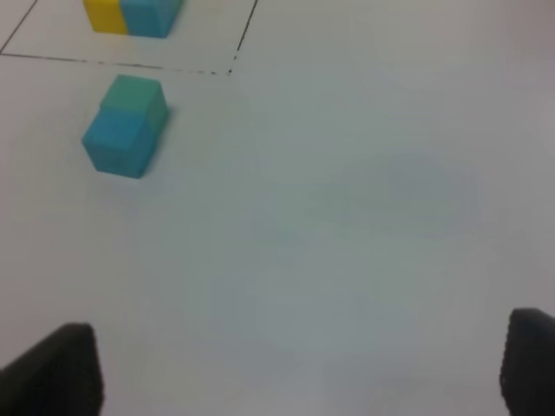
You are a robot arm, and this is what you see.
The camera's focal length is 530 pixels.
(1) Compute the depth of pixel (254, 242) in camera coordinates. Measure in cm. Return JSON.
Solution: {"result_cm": 39.0}
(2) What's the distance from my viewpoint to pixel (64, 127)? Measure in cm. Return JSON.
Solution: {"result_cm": 46.1}
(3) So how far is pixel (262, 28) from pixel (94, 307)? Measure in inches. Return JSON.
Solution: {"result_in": 12.8}
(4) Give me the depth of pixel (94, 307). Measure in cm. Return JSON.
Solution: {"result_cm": 36.2}
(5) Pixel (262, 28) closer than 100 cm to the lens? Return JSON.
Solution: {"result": true}
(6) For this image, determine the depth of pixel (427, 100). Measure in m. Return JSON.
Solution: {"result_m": 0.472}
